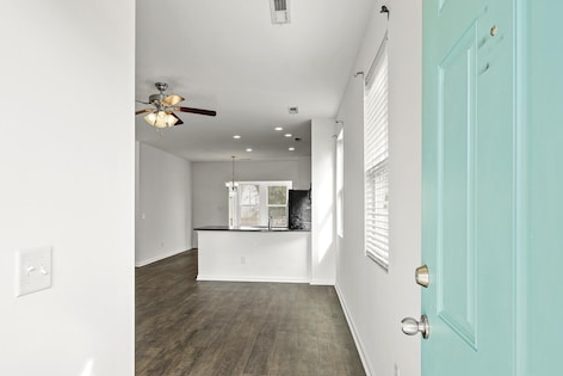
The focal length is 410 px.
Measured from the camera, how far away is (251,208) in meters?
11.4

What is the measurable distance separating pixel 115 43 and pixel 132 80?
147 mm

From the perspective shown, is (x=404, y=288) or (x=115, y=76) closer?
(x=115, y=76)

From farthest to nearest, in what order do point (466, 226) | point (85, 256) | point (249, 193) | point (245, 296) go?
point (249, 193) → point (245, 296) → point (85, 256) → point (466, 226)

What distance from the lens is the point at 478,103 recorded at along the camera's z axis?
74 centimetres

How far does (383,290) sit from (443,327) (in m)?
1.61

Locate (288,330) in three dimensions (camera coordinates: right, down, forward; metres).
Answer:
(0.06, 1.40, 3.99)

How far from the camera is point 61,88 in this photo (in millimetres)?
1141

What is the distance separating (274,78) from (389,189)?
2380mm

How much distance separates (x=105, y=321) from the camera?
1349mm

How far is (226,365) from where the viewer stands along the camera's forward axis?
3.05 meters

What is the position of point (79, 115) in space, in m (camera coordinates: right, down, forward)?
(-0.61, -0.22, 1.22)

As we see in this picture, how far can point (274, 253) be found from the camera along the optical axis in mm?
6692

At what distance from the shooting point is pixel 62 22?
1.15 meters

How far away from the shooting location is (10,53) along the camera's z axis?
962mm

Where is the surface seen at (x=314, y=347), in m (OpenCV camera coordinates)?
(0.28, 1.38, 3.49)

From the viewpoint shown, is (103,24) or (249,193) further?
(249,193)

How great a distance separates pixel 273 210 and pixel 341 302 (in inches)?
250

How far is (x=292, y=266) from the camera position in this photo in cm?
664

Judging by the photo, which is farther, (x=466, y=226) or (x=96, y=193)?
(x=96, y=193)

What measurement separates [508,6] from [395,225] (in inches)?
62.9

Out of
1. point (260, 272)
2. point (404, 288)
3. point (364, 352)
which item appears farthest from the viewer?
point (260, 272)

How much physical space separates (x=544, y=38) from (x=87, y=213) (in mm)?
1200
